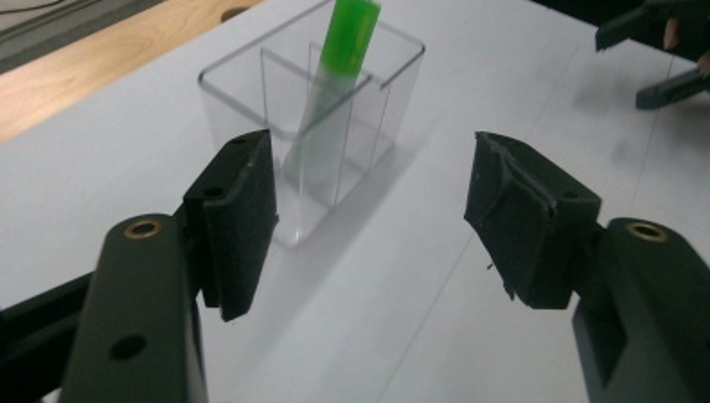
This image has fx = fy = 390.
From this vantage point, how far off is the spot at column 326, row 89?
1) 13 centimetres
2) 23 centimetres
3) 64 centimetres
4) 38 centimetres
2) 23 centimetres
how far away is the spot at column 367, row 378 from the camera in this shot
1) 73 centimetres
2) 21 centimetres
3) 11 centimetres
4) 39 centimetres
2) 21 centimetres
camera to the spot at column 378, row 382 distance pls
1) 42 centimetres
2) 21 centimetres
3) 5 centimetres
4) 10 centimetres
2) 21 centimetres
